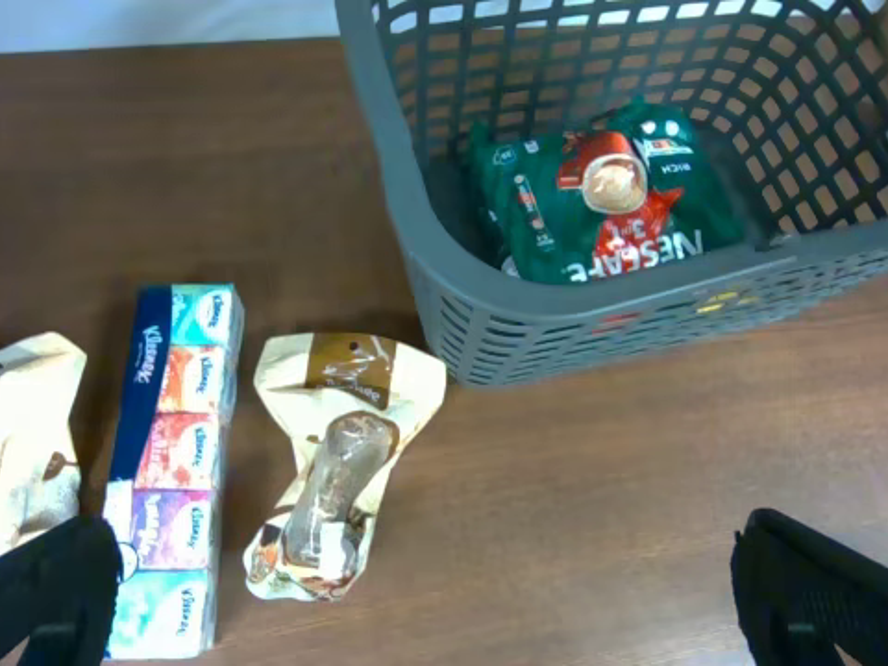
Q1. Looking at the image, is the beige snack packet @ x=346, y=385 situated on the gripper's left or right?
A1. left

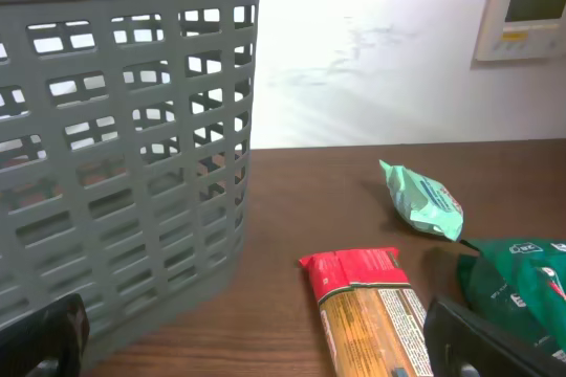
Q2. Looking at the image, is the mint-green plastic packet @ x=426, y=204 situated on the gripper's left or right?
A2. right

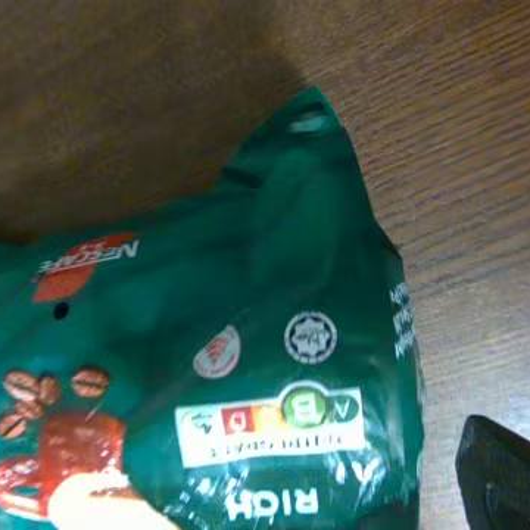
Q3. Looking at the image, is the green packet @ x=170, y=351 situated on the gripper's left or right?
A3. left

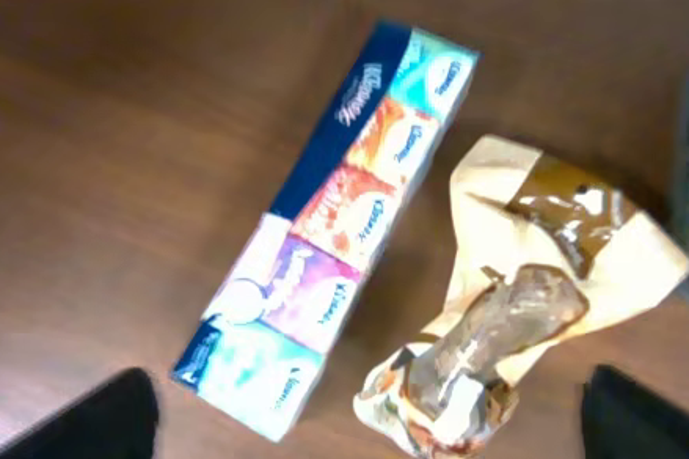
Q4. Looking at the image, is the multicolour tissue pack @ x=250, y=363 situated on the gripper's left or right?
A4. left

